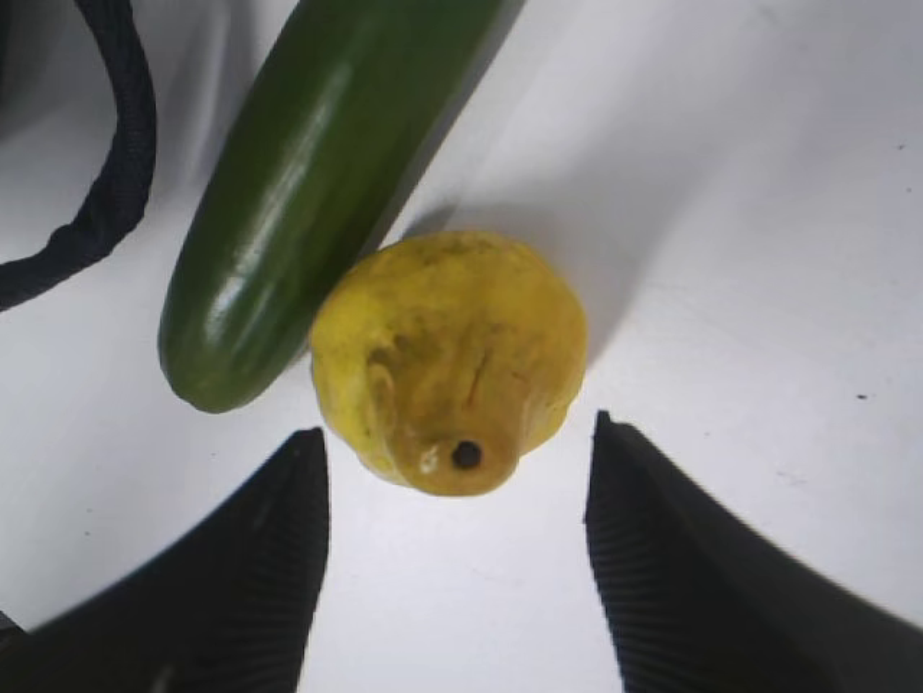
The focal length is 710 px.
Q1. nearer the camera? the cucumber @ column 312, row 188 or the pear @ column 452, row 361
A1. The pear.

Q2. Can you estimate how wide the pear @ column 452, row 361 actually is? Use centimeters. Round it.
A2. Around 7 centimeters.

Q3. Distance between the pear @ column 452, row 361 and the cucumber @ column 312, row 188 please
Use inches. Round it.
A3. Around 3 inches.

